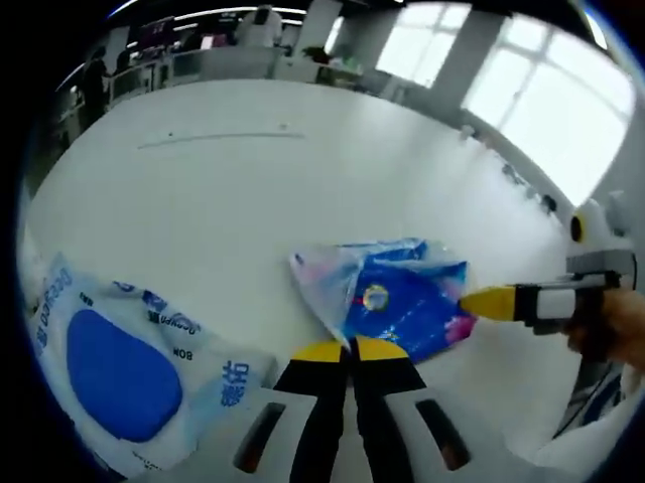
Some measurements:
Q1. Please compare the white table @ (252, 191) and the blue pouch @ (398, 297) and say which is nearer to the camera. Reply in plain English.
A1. From the camera's viewpoint, the closer of the white table @ (252, 191) and the blue pouch @ (398, 297) is the blue pouch.

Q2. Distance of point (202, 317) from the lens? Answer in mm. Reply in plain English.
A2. From the lens, point (202, 317) is about 112 mm away.

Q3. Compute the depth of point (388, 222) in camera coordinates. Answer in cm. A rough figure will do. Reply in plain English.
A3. Measured from the camera, point (388, 222) is 22 cm away.

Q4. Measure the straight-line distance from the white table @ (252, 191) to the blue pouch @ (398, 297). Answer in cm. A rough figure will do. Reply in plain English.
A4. The segment joining the white table @ (252, 191) and the blue pouch @ (398, 297) has a length of 17 cm.

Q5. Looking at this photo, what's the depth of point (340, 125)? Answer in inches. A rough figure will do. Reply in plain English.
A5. The z-distance from the camera to point (340, 125) is 15 in.

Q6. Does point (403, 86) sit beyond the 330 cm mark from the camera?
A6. no

